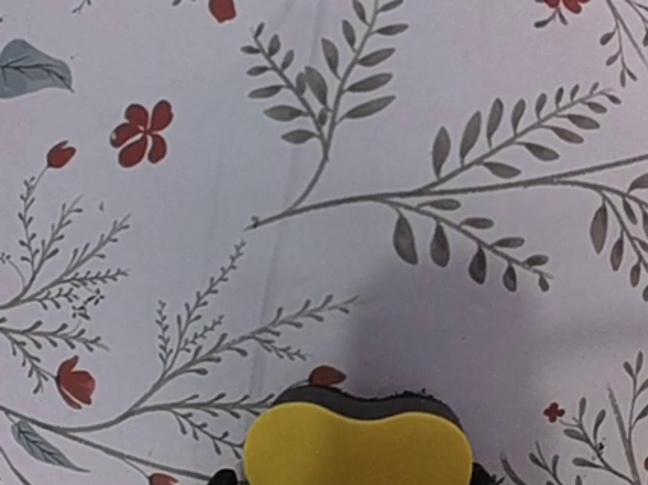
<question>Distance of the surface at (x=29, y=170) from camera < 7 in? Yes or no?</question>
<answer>Yes.</answer>
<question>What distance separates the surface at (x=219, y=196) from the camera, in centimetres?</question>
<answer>10.9</answer>
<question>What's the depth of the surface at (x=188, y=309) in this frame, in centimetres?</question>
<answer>10.7</answer>
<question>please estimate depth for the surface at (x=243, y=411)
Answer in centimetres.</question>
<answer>10.3</answer>
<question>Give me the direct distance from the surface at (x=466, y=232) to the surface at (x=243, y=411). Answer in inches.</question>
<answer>2.3</answer>
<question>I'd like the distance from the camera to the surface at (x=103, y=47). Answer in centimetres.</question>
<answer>11.9</answer>
